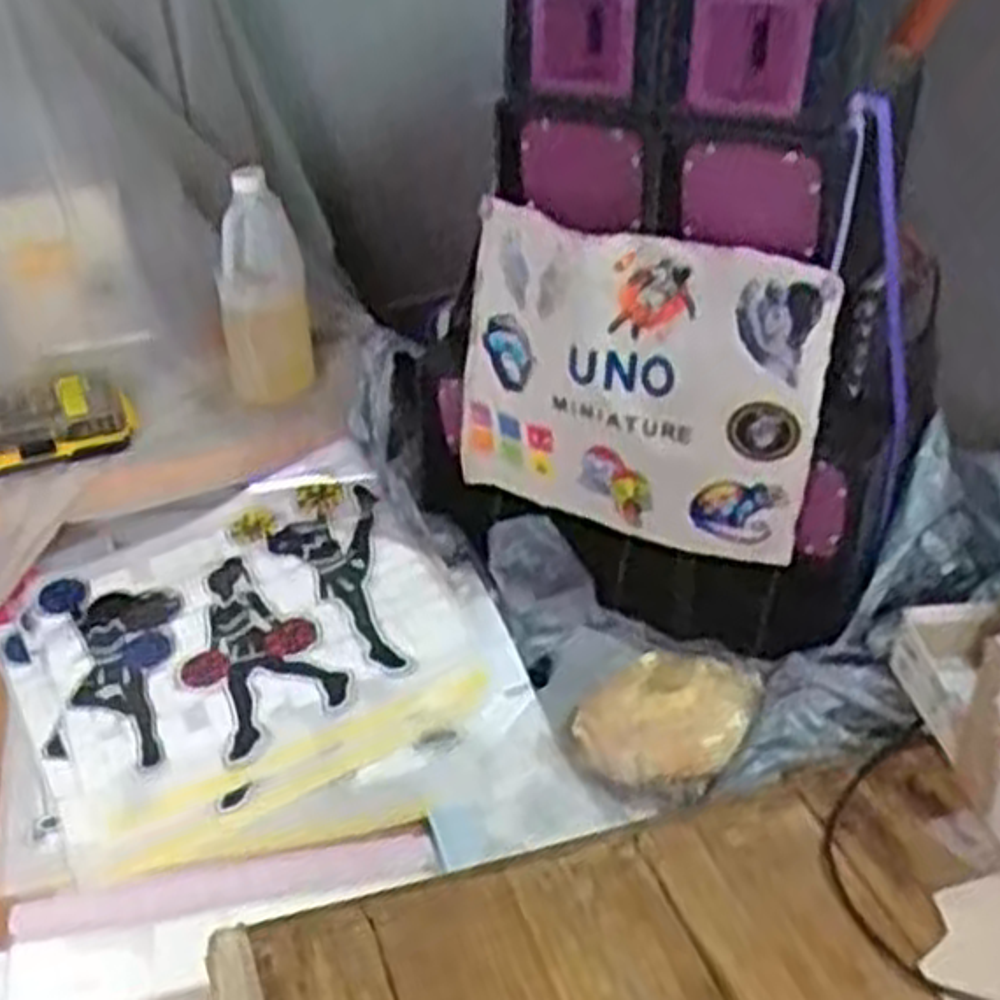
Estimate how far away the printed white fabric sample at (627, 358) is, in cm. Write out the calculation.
Edges: (466, 348), (819, 421)
True size ≈ 27.8 cm
Apparent size = √((819 − 466)² + (421 − 348)²) = 360 px
Focal length ≈ 1270 px
Distance from the camera = focal length × true size / apparent size = 1270 × 27.8 / 360 = 98.1 cm
